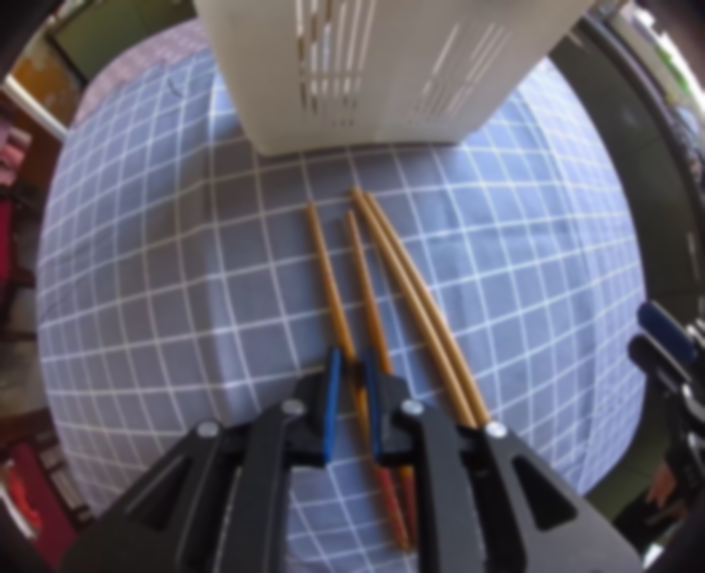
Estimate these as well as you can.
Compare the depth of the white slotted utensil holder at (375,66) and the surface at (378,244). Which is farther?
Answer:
My answer is the surface at (378,244).
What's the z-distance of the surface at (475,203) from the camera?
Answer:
Somewhere near 14.4 cm.
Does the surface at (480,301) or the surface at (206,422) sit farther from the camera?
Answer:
Farther: the surface at (480,301)
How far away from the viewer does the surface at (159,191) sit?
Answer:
That's 12.8 cm.
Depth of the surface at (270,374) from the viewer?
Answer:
About 12.5 cm from the camera.
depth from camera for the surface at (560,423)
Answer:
The surface at (560,423) sits about 13.7 cm away.
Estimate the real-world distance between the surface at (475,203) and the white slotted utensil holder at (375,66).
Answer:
Straight line: 9.9 cm.
